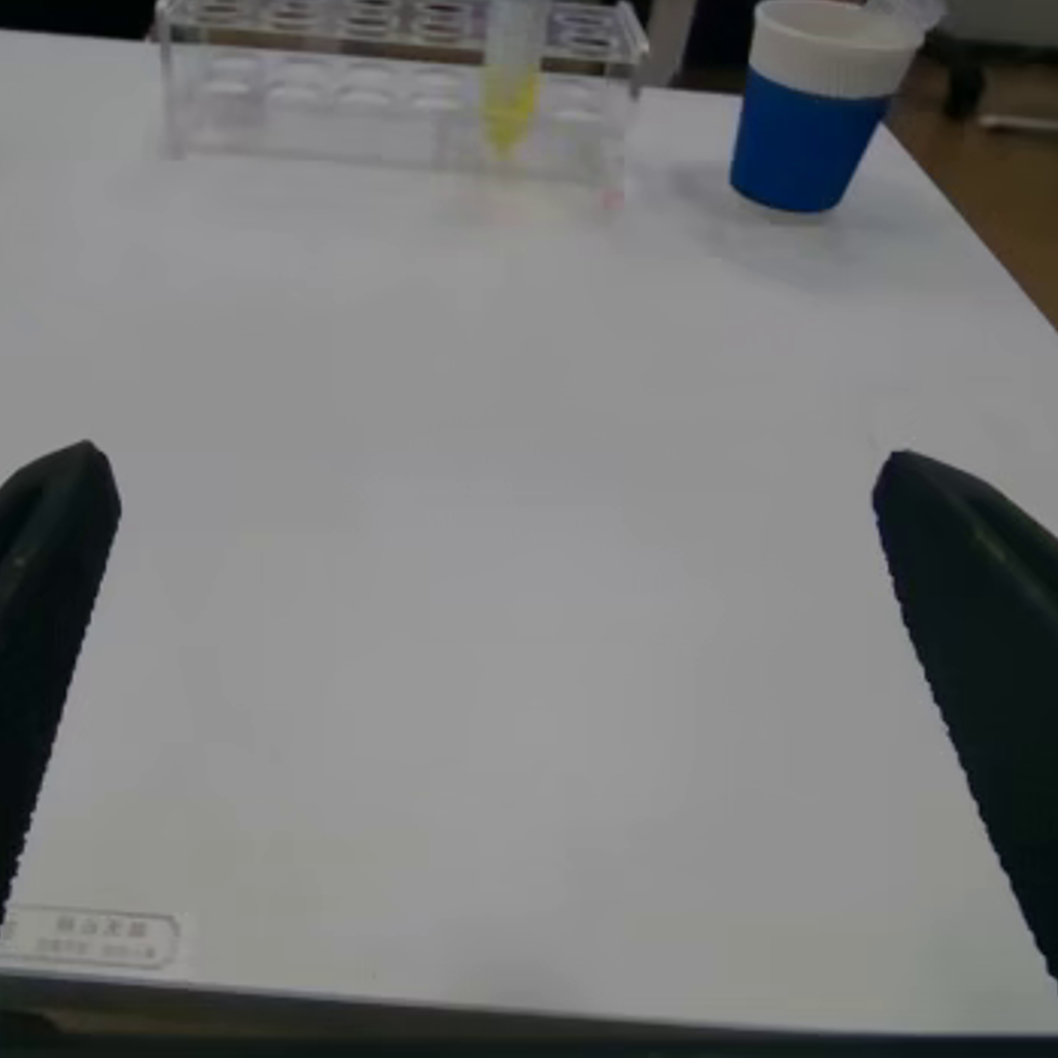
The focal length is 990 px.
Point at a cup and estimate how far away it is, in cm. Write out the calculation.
Pixel: (832, 56)
Opposite edges: (746, 95), (880, 116)
Span in the image = √((880 − 746)² + (116 − 95)²) = 136 px
True span ≈ 6.3 cm
Depth = focal length × true span ÷ span in the image = 990 × 6.3 ÷ 136 = 45.9 cm
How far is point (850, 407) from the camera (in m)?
0.384
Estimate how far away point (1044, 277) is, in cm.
208.2
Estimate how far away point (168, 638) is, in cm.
27.8
